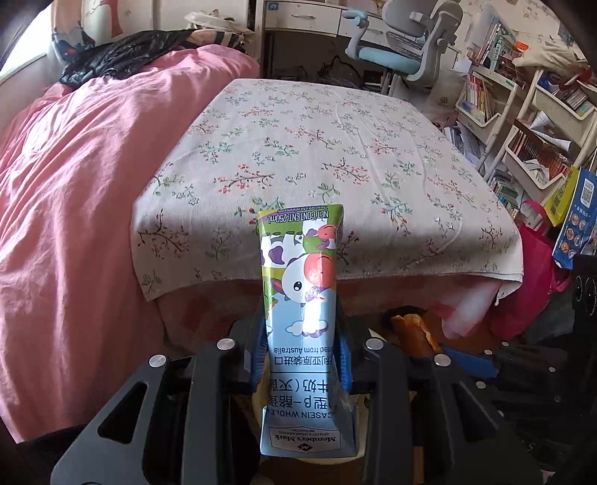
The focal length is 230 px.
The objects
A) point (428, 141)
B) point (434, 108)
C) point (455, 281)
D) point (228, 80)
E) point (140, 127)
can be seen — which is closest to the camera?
point (140, 127)

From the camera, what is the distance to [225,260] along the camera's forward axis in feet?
0.71

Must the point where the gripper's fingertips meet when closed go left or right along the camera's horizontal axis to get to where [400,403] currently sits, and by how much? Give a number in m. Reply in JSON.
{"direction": "right", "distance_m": 0.030}

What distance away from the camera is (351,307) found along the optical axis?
37.9 centimetres

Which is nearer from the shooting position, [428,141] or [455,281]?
[455,281]

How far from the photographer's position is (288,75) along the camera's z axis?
52.60 inches

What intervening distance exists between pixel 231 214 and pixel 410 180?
8.63 inches

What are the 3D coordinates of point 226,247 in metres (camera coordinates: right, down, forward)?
(-0.064, 0.004, 0.203)

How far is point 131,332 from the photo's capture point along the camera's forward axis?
0.567 ft

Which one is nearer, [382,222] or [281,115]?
[382,222]

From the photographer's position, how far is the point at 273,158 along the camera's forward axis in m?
0.25

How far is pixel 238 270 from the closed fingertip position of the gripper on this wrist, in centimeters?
11.1

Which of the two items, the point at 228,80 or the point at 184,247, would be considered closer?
the point at 184,247

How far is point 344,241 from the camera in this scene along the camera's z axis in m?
0.20

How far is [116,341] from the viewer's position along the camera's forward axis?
146 millimetres

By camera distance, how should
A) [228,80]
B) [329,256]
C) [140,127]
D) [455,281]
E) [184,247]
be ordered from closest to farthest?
[329,256], [184,247], [140,127], [455,281], [228,80]

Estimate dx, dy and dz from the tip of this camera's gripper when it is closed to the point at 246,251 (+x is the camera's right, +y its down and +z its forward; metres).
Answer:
(-0.046, -0.027, 0.076)

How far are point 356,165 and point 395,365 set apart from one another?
9.60 inches

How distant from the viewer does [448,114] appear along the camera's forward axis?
0.87m

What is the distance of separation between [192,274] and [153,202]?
8.4cm

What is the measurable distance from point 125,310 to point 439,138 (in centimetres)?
58.8

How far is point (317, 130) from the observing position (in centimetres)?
31.2

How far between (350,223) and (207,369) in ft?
0.55

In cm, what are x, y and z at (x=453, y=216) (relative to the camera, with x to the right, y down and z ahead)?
(18.3, -3.1, 22.2)

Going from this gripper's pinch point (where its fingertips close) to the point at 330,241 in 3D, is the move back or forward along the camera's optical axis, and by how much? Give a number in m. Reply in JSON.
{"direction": "back", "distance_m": 0.031}

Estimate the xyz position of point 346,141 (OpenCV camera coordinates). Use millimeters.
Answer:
(71, -143, 301)

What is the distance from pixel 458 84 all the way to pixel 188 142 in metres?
1.24
